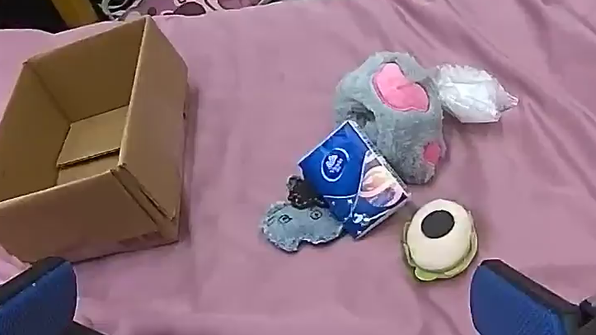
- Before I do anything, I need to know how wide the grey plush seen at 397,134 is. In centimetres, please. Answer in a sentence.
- Width-wise, the grey plush seen at 397,134 comes in at 9.1 cm.
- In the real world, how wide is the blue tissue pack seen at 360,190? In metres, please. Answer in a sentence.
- To fit around the blue tissue pack seen at 360,190, the fingers should spread 0.069 m.
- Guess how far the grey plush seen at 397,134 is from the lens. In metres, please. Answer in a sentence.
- The estimated depth of the grey plush seen at 397,134 from the camera is 0.416 m.
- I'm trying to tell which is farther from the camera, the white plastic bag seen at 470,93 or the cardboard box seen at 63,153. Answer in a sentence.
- Of the pair the white plastic bag seen at 470,93 and the cardboard box seen at 63,153, the one farther out is the cardboard box.
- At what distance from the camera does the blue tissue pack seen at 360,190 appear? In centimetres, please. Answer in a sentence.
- The blue tissue pack seen at 360,190 lies at roughly 41.6 cm from the camera.
